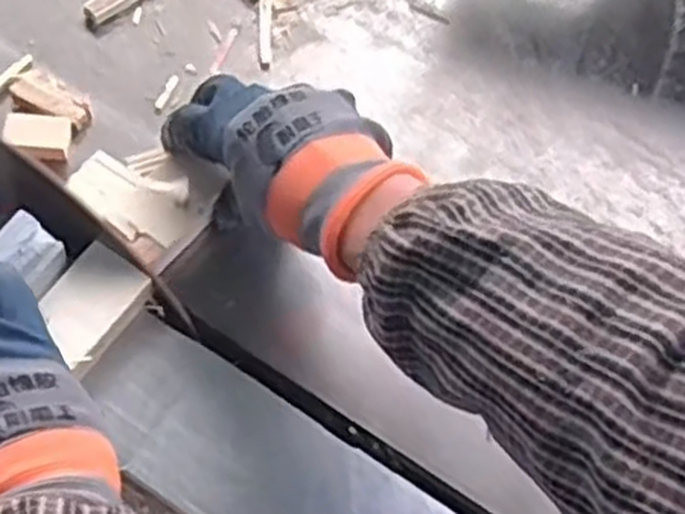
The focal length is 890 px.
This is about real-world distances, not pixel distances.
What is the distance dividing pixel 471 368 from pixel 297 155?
6.00 inches

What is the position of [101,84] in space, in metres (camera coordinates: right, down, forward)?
(-0.158, -0.113, 0.576)

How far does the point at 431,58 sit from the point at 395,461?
285 millimetres

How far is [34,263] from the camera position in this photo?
0.45 m

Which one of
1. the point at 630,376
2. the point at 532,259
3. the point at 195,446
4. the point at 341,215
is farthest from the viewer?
the point at 195,446

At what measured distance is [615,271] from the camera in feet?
1.11

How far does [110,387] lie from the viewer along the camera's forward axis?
0.48m

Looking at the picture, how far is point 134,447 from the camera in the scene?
46.4cm

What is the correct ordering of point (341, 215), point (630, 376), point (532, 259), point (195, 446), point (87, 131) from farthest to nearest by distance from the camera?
point (87, 131), point (195, 446), point (341, 215), point (532, 259), point (630, 376)

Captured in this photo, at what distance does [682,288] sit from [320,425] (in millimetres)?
220

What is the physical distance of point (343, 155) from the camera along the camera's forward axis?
1.475ft

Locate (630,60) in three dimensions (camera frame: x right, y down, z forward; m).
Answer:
(0.194, -0.133, 0.643)

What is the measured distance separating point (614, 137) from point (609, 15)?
10.1 centimetres

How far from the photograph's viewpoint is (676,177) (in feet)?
1.98

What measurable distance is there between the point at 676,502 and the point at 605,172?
333 mm

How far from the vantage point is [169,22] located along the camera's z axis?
61.0 cm

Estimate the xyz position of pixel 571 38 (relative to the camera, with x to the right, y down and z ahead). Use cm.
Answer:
(15.5, -14.9, 64.7)

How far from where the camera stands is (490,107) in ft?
2.01

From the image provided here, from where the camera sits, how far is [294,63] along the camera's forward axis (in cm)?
60.9

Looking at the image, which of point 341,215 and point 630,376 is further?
point 341,215

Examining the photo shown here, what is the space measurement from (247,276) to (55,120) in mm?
159

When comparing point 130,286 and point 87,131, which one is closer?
point 130,286

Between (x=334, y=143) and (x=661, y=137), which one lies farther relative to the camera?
(x=661, y=137)
